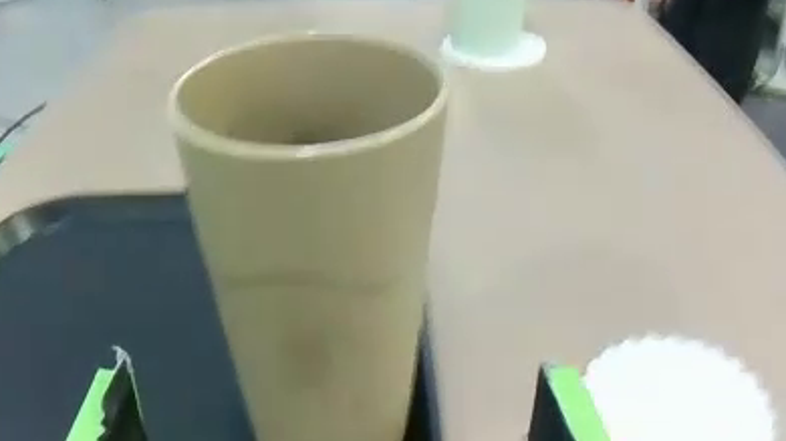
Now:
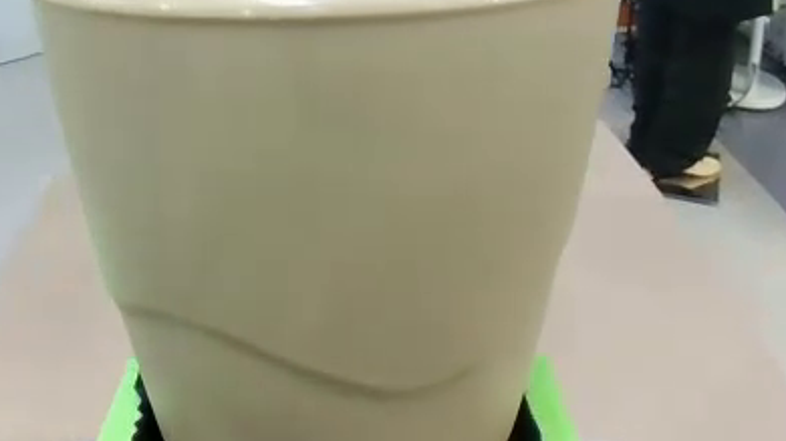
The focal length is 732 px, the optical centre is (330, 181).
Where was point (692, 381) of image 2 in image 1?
[722, 188]
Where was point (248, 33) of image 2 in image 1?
moved
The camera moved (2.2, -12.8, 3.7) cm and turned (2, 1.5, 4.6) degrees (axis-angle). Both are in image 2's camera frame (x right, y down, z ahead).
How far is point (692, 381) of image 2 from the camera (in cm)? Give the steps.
In image 1: (722, 188)
Lens distortion: too large to triangulate
Depth by eye ≈ 41.5 cm
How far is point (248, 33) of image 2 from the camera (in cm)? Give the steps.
In image 1: it moved, so can't triangulate
Depth by eye ≈ 6.1 cm
